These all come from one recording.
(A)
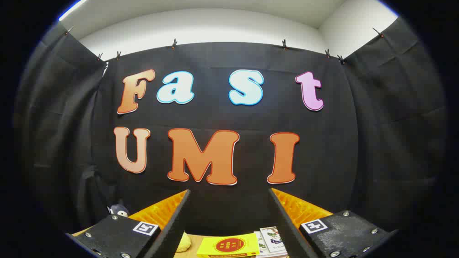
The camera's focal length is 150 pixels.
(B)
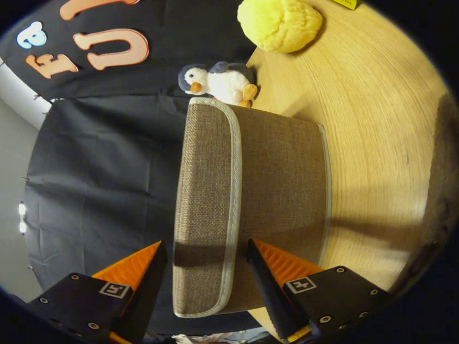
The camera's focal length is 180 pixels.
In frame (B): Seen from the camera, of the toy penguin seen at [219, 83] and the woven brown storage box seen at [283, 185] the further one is the toy penguin.
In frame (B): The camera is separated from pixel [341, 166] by 187 mm.
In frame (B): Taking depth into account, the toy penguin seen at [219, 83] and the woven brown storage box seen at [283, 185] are 368 mm apart.
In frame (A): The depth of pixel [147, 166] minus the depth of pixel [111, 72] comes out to -174 mm.
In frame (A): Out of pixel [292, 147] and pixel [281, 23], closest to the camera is pixel [292, 147].
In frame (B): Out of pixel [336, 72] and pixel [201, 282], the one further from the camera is pixel [336, 72].
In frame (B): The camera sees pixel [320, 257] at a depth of 174 mm.
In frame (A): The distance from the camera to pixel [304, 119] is 760 mm.
